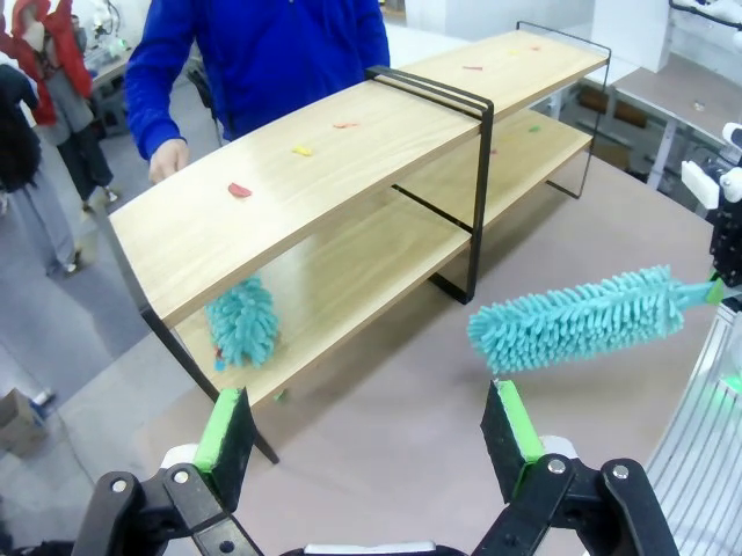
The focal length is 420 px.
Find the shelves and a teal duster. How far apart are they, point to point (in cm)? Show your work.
Shelves: at (349, 152), depth ~ 43.1 cm
Teal duster: at (241, 323), depth ~ 45.3 cm
Offset across the image ~ 22.0 cm
Depth offset = 45.3 - 43.1 = 2.2 cm
Distance = sqrt(offset across the image**2 + depth offset**2) = sqrt(22.0**2 + 2.2**2) = 22.1 cm
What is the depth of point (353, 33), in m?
0.79
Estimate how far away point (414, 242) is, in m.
0.59
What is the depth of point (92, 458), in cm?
127.3
